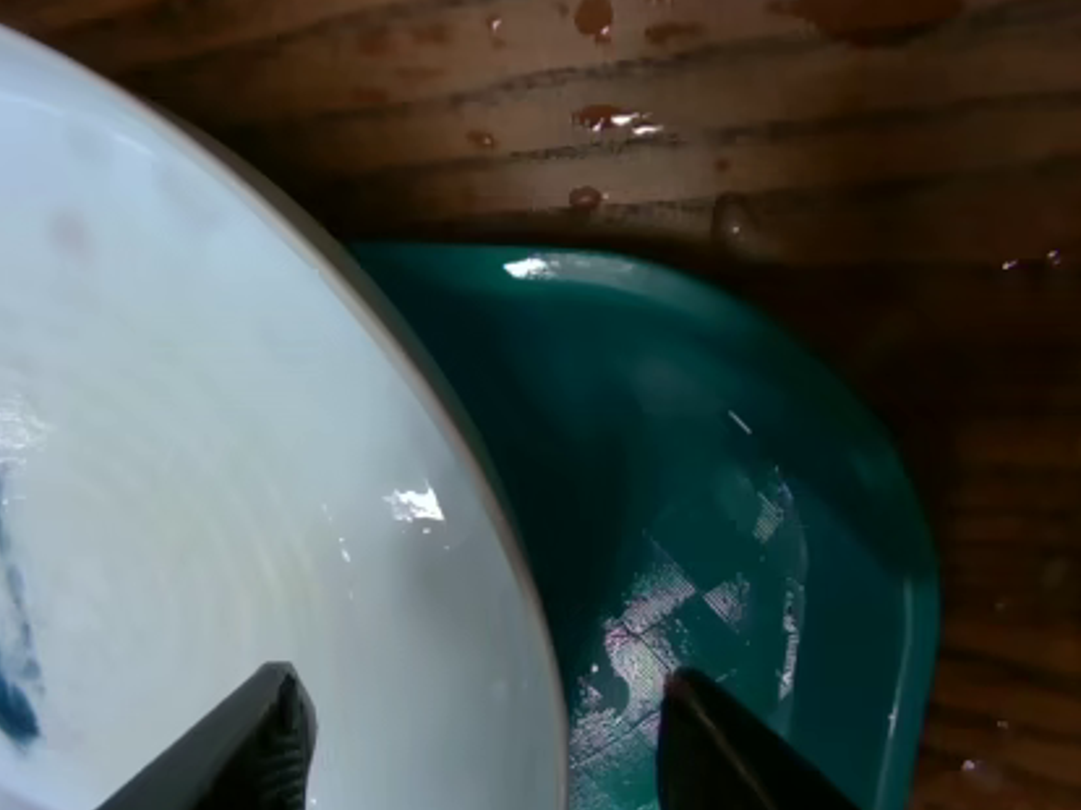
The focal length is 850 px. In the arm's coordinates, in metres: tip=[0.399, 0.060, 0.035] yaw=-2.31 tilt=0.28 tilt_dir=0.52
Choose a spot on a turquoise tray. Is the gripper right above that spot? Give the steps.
Turquoise tray: pixel (703, 479)
Spot straight below the gripper: (546, 542)
Gap right in the image ≈ 0.023 m
Gap up in the image ≈ 0.014 m
Image right, in the arm's axes = (cos(yaw), sin(yaw)) = (cos(-2.31), sin(-2.31)) = (-0.674, -0.739)
Image up, in the arm's axes = (-sin(yaw), cos(yaw)) = (0.739, -0.674)
Move = gap right × image right + gap up × image up = 0.023 × (-0.674, -0.739) + 0.014 × (0.739, -0.674) = (-0.005, -0.026) m
Goal = tip + move = (0.399, 0.060) + (-0.005, -0.026) = (0.394, 0.034) m
Length of the move = √((-0.005)² + (-0.026)²) = 0.026 m
Lined up (within 0.02 m)? 0.026 ≥ 0.02, so no
